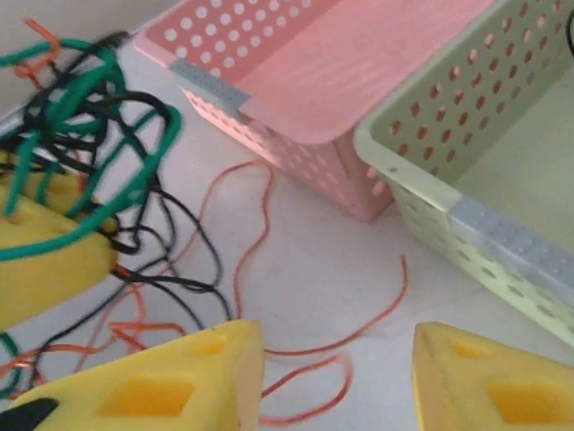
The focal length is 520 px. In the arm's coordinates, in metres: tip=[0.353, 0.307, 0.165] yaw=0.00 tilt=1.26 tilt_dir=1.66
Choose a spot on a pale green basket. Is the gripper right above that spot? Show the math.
Pale green basket: pixel (512, 174)
Spot straight below the gripper: below the picture
Error right in the picture ~ 0.062 m
Error up in the picture ~ 0.157 m
Picture right, in the arm's axes = (cos(yaw), sin(yaw)) = (cos(0.00), sin(0.00)) = (1.000, 0.000)
Picture up, in the arm's axes = (-sin(yaw), cos(yaw)) = (0.000, 1.000)
Move = error right * picture right + error up * picture up = 0.062 * (1.000, 0.000) + 0.157 * (0.000, 1.000) = (0.062, 0.157) m
New position = tip + move = (0.353, 0.307) + (0.062, 0.157) = (0.415, 0.464) m
Distance to move = sqrt(0.062**2 + 0.157**2) = 0.169 m
Lined up (within 0.02 m)? 0.169 >= 0.02, so no
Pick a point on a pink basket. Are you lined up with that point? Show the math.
Pink basket: pixel (296, 41)
Spot straight below the gripper: below the picture
Error right in the picture ~ -0.076 m
Error up in the picture ~ 0.345 m
Picture right, in the arm's axes = (cos(yaw), sin(yaw)) = (cos(0.00), sin(0.00)) = (1.000, 0.000)
Picture up, in the arm's axes = (-sin(yaw), cos(yaw)) = (0.000, 1.000)
Move = error right * picture right + error up * picture up = -0.076 * (1.000, 0.000) + 0.345 * (0.000, 1.000) = (-0.076, 0.345) m
New position = tip + move = (0.353, 0.307) + (-0.076, 0.345) = (0.277, 0.652) m
Distance to move = sqrt((-0.076)**2 + 0.345**2) = 0.353 m
Lined up (within 0.02 m)? 0.353 >= 0.02, so no
